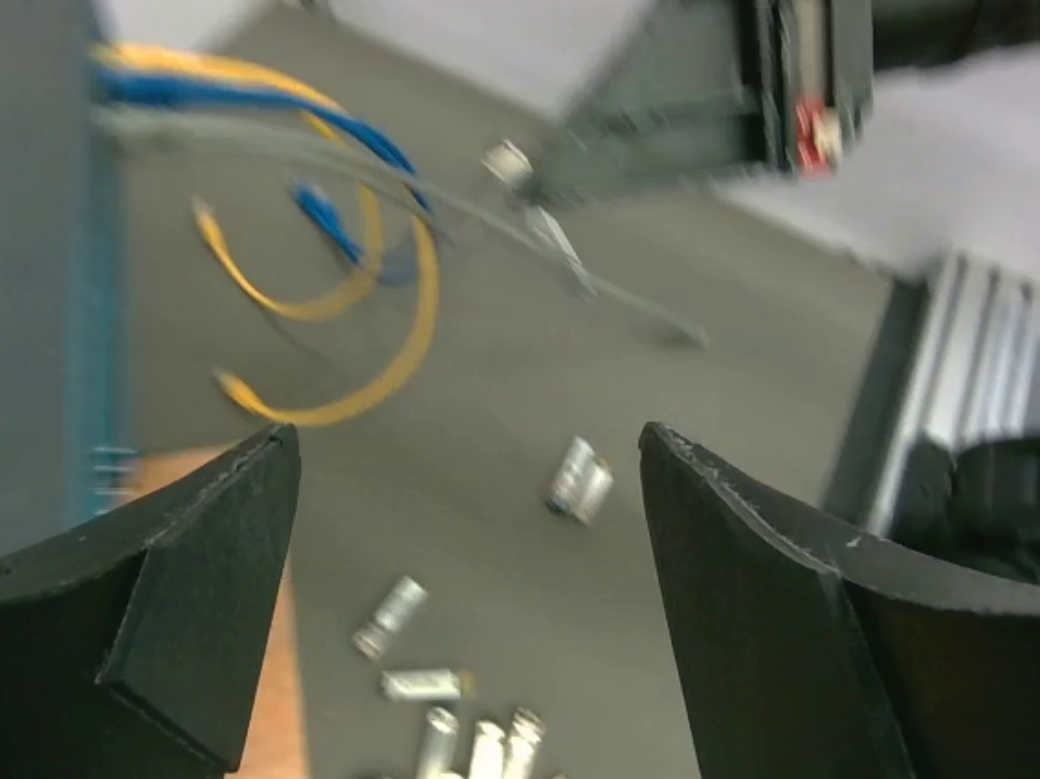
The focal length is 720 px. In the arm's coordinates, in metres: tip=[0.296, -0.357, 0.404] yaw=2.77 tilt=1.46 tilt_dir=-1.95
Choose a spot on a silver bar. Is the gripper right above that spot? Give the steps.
Silver bar: at (439, 750)
Going straight down, the gripper lands at: (435, 697)
Gap right in the image: about 0.003 m
Gap up in the image: about -0.030 m
Image right, in the arm's axes = (cos(yaw), sin(yaw)) = (cos(2.77), sin(2.77)) = (-0.932, 0.363)
Image up, in the arm's axes = (-sin(yaw), cos(yaw)) = (-0.363, -0.932)
Move = gap right * image right + gap up * image up = 0.003 * (-0.932, 0.363) + (-0.030) * (-0.363, -0.932) = (0.008, 0.029) m
New position = tip + move = (0.296, -0.357) + (0.008, 0.029) = (0.304, -0.328) m
Distance to move = sqrt(0.008^2 + 0.029^2) = 0.030 m
Lined up (within 0.02 m)? 0.030 >= 0.02, so no
